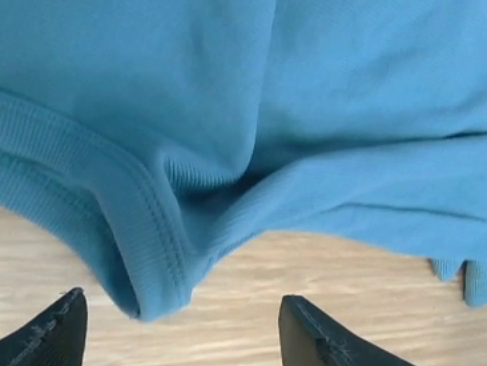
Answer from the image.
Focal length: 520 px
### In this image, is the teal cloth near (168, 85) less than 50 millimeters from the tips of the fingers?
Nope.

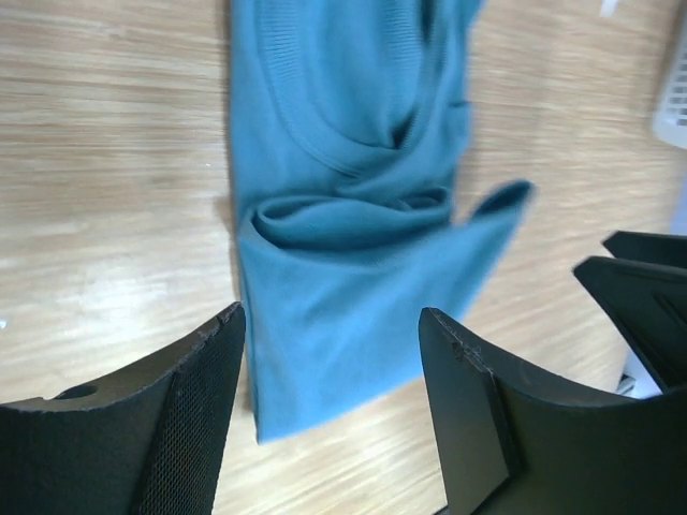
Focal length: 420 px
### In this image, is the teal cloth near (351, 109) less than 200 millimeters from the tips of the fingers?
Yep.

